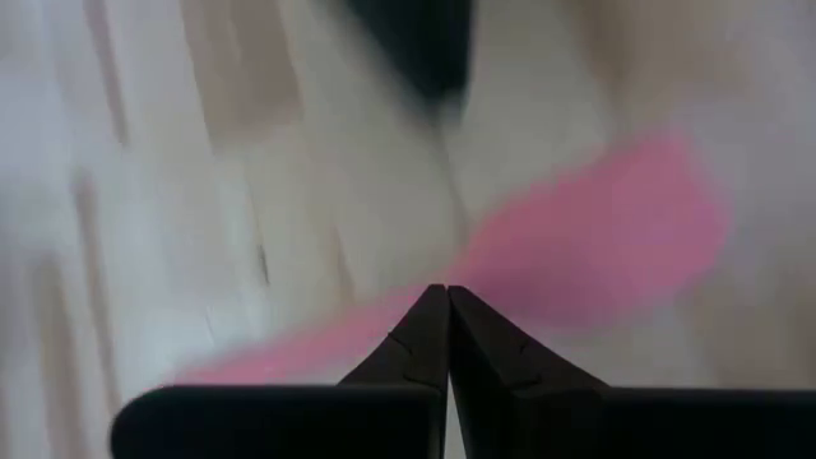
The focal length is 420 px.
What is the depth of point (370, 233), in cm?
13.3
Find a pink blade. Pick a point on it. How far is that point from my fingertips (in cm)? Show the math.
Where the fingertips would meet: pixel (448, 300), depth ≈ 10.9 cm
Pink blade: pixel (596, 244), depth ≈ 10.8 cm
Forward = object depth - fingertip depth = 10.8 - 10.9 = -0.1 cm
Right of the fingertips ≈ 3.8 cm
Down from the fingertips ≈ -1.5 cm
Total distance = sqrt(forward^2 + right^2 + down^2) = sqrt((-0.1)^2 + 3.8^2 + (-1.5)^2) = 4.1 cm
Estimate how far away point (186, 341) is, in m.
0.16
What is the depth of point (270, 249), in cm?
14.8
